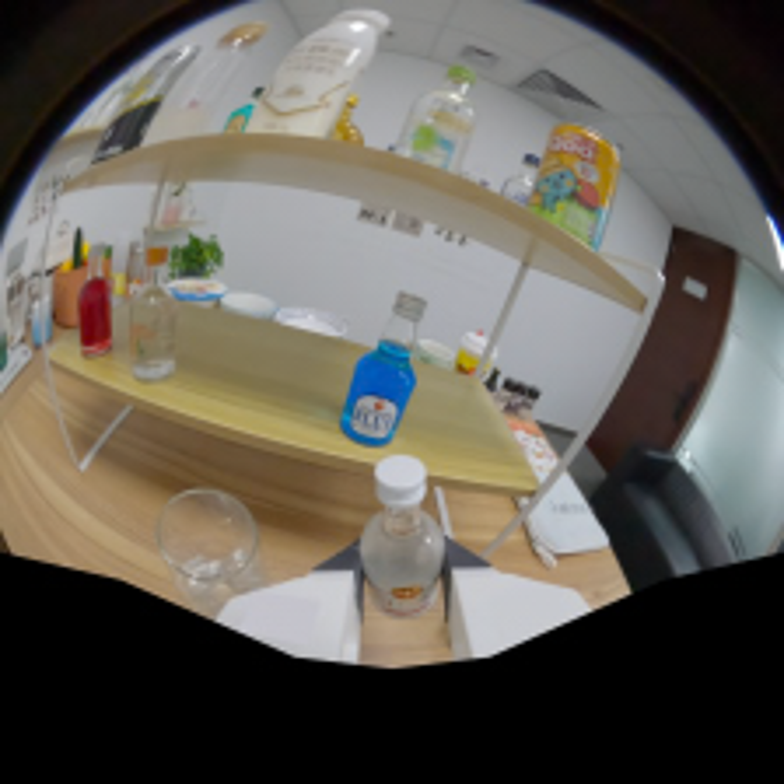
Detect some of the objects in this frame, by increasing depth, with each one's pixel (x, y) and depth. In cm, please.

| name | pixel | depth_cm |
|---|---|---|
| clear glass bottle | [404, 551] | 10.4 |
| wooden shelf | [358, 173] | 12.6 |
| clear glass bottle | [152, 313] | 15.0 |
| clear drinking glass | [208, 540] | 17.4 |
| blue liquid bottle | [383, 383] | 18.1 |
| clear glass bottle | [519, 187] | 20.6 |
| wooden shelf | [267, 386] | 22.5 |
| white bowl | [253, 306] | 57.5 |
| white bowl | [327, 323] | 65.2 |
| green potted plant | [201, 257] | 108.2 |

